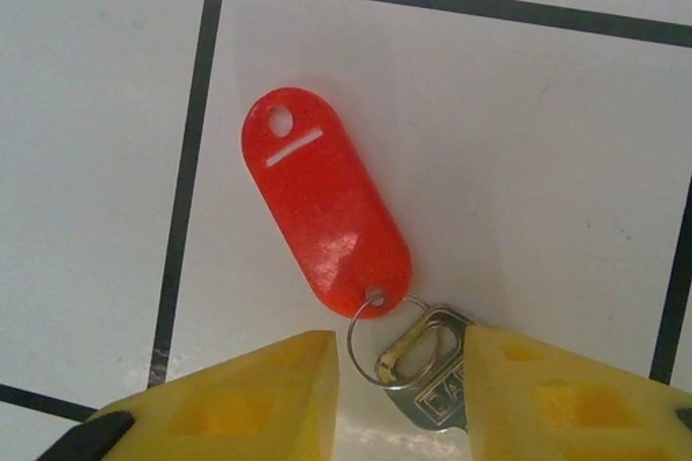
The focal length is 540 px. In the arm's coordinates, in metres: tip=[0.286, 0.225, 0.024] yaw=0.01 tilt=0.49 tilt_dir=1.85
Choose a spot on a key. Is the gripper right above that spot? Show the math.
Key: pixel (430, 390)
Where the gripper would land: (409, 332)
Offset right in the picture ≈ 0.004 m
Offset up in the picture ≈ -0.012 m
Picture right, in the arm's axes = (cos(yaw), sin(yaw)) = (cos(0.01), sin(0.01)) = (1.000, 0.010)
Picture up, in the arm's axes = (-sin(yaw), cos(yaw)) = (-0.010, 1.000)
Move = offset right × picture right + offset up × picture up = 0.004 × (1.000, 0.010) + (-0.012) × (-0.010, 1.000) = (0.004, -0.012) m
Target = tip + move = (0.286, 0.225) + (0.004, -0.012) = (0.290, 0.213) m
Length of the move = √(0.004² + (-0.012)²) = 0.013 m
Lined up (within 0.02 m)? 0.013 < 0.02, so yes
